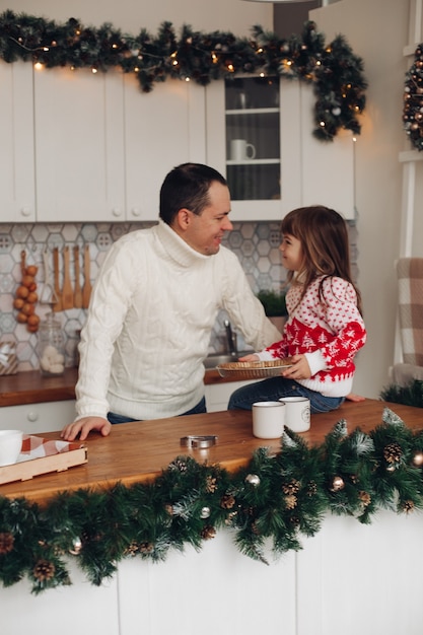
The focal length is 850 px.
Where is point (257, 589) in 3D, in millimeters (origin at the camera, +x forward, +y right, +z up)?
(1888, 102, -608)

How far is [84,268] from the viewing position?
394 cm

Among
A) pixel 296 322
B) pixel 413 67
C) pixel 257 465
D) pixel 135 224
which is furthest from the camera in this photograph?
pixel 135 224

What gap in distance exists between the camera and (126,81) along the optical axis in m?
3.58

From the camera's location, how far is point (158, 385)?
9.22 ft

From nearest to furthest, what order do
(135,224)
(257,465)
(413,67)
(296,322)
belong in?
(257,465)
(296,322)
(413,67)
(135,224)

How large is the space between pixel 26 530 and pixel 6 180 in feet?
7.14

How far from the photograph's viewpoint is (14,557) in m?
1.50

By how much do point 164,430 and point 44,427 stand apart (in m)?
1.31

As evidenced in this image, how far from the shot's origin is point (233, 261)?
2.95 m

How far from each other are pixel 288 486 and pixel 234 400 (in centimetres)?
83

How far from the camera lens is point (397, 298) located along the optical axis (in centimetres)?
367

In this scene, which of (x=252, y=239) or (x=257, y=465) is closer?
(x=257, y=465)

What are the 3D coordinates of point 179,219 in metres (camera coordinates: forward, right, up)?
(2.68, -0.10, 0.31)

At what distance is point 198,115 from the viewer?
3723 millimetres

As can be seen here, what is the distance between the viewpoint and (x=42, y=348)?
3.78 m

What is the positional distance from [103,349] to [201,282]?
511 mm

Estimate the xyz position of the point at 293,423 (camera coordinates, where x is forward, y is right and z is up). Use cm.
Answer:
(211, 21, -26)

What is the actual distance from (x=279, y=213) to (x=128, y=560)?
2.36 m

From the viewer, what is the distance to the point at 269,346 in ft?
9.34

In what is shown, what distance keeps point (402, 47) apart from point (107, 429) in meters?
2.31
